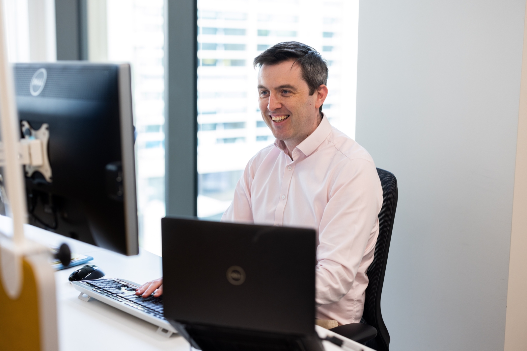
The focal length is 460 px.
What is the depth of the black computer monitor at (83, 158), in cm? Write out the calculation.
Endpoints: (72, 61), (81, 241)
True span ≈ 36.2 cm
Apparent span = √((81 − 72)² + (241 − 61)²) = 180 px
Depth = focal length × true span / apparent span = 460 × 36.2 / 180 = 92.5 cm
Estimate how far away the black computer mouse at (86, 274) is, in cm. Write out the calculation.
Endpoints: (68, 277), (104, 274)
True span ≈ 10.8 cm
Apparent span = √((104 − 68)² + (277 − 274)²) = 36 px
Depth = focal length × true span / apparent span = 460 × 10.8 / 36 = 138.0 cm
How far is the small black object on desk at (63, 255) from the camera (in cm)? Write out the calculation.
Endpoints: (66, 243), (55, 258)
True span ≈ 3.7 cm
Apparent span = √((66 − 55)² + (258 − 243)²) = 19 px
Depth = focal length × true span / apparent span = 460 × 3.7 / 19 = 89.6 cm
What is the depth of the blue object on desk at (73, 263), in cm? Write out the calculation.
Endpoints: (52, 267), (92, 257)
True span ≈ 14.0 cm
Apparent span = √((92 − 52)² + (267 − 257)²) = 41 px
Depth = focal length × true span / apparent span = 460 × 14.0 / 41 = 157.1 cm
